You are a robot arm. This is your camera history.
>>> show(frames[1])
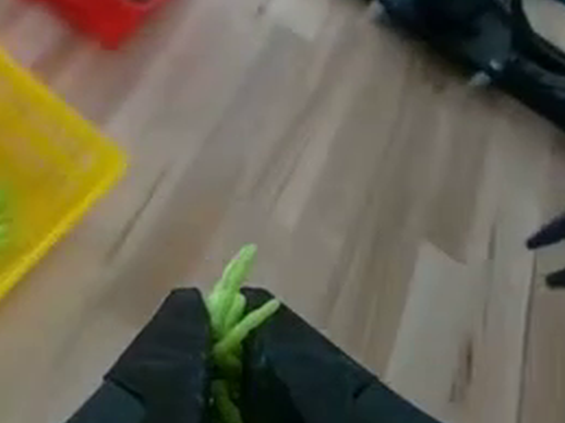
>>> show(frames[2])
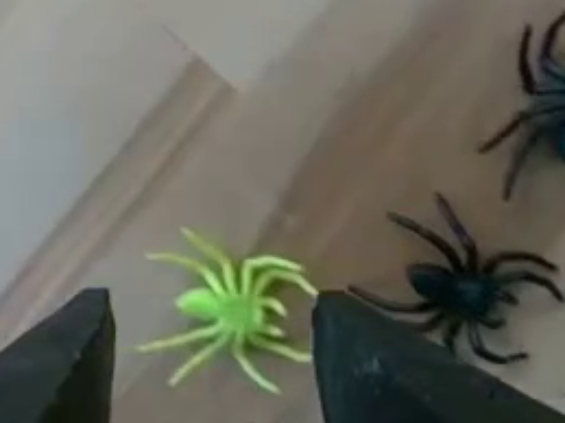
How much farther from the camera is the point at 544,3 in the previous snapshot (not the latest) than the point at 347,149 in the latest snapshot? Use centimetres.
58.2 centimetres

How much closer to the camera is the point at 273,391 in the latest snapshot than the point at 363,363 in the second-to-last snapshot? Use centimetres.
30.1 centimetres

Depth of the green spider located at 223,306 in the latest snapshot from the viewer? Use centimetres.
roughly 13.5 centimetres

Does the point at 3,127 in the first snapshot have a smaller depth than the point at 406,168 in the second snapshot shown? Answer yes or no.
no

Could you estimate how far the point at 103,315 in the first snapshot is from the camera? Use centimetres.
roughly 37.0 centimetres

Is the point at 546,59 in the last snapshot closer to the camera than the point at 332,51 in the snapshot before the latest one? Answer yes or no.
yes

